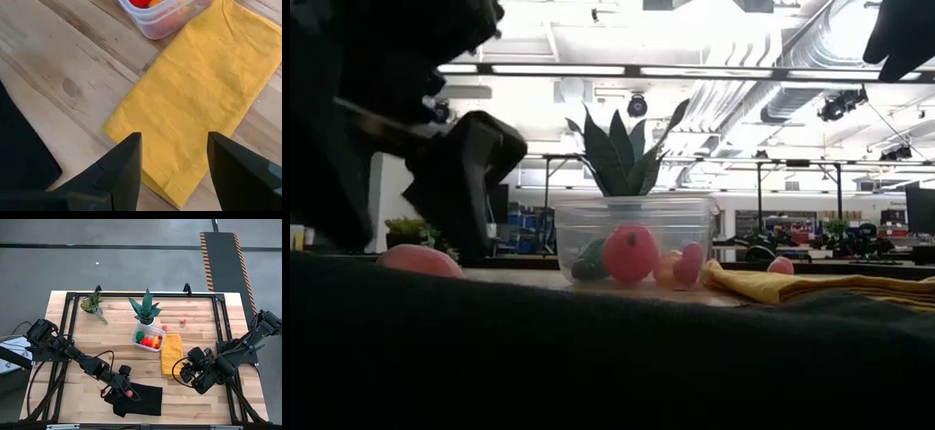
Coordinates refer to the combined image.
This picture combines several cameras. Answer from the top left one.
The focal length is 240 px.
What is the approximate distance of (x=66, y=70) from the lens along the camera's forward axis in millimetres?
324

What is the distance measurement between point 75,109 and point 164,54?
13.1 cm

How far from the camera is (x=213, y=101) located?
271 mm

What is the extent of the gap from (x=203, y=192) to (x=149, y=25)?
0.627 ft

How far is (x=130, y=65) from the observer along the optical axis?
31.0 cm

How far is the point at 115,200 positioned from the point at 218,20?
0.923 ft

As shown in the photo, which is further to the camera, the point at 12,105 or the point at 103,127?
the point at 12,105

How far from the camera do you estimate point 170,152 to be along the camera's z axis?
262 millimetres

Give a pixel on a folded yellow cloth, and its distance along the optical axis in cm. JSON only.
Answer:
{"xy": [201, 94], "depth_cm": 27.5}

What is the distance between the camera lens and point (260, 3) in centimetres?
30.1

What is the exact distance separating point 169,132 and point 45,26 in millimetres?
235

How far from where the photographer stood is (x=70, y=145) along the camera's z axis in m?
0.296

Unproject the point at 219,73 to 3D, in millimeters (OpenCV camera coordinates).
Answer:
(93, -38, 278)

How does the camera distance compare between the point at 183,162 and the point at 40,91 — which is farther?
the point at 40,91

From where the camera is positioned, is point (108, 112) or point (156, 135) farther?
point (108, 112)

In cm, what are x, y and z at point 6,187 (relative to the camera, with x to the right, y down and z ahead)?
(-15.2, 9.3, 28.0)

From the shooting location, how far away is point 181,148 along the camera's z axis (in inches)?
10.32

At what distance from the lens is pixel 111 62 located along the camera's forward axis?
316 millimetres
